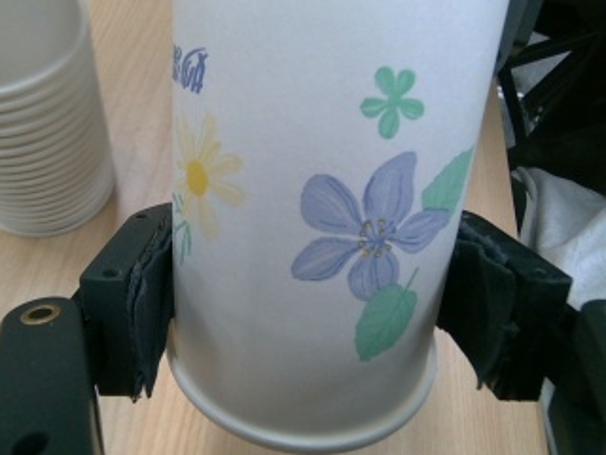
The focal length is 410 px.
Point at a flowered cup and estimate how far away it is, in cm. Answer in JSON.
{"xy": [330, 90], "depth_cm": 5.7}
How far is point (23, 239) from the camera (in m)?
0.210
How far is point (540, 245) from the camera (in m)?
0.285
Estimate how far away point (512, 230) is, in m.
0.277
